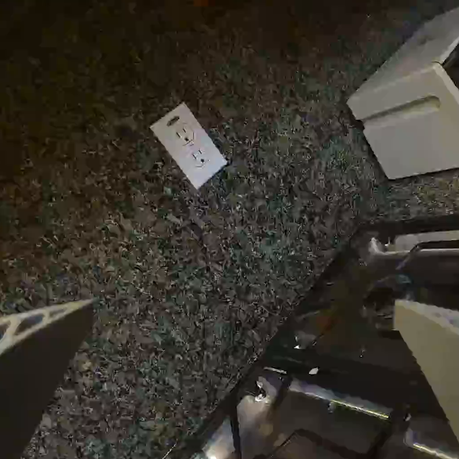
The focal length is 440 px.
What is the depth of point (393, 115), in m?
0.756
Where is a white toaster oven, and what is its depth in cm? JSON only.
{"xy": [433, 108], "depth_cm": 68.8}
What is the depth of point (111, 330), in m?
0.548
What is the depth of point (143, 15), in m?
0.624
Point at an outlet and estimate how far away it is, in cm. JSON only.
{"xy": [177, 129], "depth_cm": 63.1}
